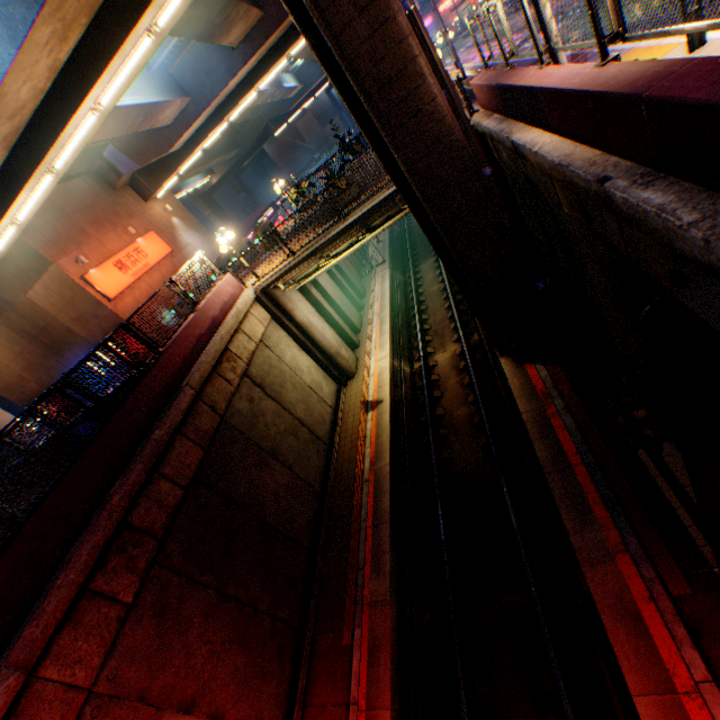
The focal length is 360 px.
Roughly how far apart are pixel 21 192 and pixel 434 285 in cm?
1798

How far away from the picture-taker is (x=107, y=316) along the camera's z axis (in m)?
18.6

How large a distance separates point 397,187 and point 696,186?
23.2ft

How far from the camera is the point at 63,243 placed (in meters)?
17.7

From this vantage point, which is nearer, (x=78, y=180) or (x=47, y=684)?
(x=47, y=684)

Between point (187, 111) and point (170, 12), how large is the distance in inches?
535

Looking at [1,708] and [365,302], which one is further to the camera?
[365,302]

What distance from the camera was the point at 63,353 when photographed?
2042 cm

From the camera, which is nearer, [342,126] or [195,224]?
[195,224]

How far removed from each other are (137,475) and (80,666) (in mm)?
3162

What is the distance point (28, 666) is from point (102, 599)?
122 cm

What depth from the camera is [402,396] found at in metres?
15.5

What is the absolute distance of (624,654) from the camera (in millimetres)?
5957

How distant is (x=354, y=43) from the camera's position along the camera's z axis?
7.04 metres

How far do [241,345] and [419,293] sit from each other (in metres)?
12.5

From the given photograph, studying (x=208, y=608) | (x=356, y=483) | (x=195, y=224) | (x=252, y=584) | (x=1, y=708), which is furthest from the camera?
(x=195, y=224)

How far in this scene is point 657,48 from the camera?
6426 millimetres

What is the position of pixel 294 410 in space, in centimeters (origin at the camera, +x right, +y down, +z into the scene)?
(-248, 188, 1355)

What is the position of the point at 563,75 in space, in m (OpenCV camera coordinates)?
(2.97, -4.16, 5.27)

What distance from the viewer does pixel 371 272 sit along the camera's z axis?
2589 cm

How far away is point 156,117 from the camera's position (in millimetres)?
17484

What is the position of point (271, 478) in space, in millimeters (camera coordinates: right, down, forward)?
(-2735, 3676, 11148)

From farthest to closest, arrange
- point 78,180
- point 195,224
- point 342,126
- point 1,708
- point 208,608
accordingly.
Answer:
1. point 342,126
2. point 195,224
3. point 78,180
4. point 208,608
5. point 1,708
